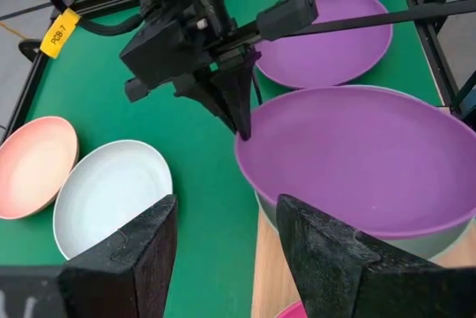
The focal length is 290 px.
Which vertical edge of the frame is not the closest one to the magenta plate at column 315, row 60, left or right?
[A] right [B] left
=> B
In a 1x2 grid whose cells are indexed by decreasing x, which cell contains the magenta plate at column 315, row 60, column 1 or column 0?
[A] column 0 [B] column 1
=> A
